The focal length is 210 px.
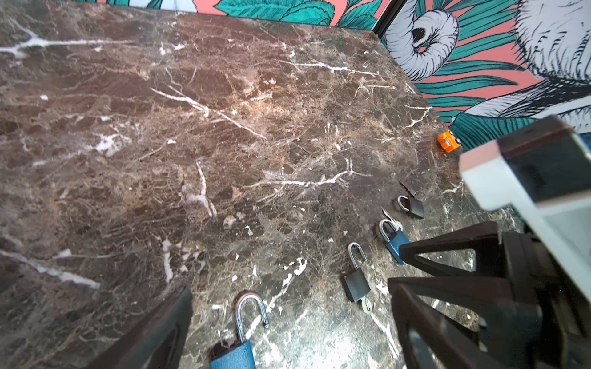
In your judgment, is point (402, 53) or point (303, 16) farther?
point (402, 53)

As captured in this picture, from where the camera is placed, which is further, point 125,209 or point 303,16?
point 303,16

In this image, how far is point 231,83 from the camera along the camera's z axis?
34.6 centimetres

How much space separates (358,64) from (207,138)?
1.436ft

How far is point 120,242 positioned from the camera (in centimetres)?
20.3

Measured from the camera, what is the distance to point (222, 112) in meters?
0.313

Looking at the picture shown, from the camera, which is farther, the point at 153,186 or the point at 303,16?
the point at 303,16

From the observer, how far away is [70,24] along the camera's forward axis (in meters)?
0.285

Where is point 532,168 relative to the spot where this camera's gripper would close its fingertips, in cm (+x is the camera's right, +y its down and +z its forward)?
(12.2, -5.5, 0.9)

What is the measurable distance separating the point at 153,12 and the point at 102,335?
43.2 cm

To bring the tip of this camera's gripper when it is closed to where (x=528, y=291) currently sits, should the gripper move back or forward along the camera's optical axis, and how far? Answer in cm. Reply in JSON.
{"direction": "forward", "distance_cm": 2.3}

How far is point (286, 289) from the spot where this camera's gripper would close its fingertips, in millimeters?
160

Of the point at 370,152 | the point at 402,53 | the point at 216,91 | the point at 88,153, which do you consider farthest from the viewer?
the point at 402,53

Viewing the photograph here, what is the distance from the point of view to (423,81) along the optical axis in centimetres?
65.1

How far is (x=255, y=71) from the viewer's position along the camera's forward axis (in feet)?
1.247

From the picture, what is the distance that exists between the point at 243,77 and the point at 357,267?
1.097 ft

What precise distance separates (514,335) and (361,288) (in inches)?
6.05

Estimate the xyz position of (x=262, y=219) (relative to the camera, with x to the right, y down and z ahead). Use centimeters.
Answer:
(-3.4, 4.9, 26.3)

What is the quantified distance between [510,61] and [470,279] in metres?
0.625

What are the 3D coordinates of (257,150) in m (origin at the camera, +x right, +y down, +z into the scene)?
(-0.047, -0.038, 0.305)

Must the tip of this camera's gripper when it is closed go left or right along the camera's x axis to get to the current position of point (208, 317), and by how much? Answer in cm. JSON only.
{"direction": "left", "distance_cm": 7.8}

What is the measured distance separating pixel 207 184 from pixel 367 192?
0.250 metres

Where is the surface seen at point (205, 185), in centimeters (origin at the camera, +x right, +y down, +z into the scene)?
(-10.4, 0.9, 25.7)

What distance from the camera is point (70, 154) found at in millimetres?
219

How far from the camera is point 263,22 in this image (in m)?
0.454

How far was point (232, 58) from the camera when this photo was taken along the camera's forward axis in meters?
0.372

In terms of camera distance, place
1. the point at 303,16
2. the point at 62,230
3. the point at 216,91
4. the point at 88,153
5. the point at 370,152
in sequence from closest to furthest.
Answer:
the point at 62,230
the point at 88,153
the point at 216,91
the point at 370,152
the point at 303,16
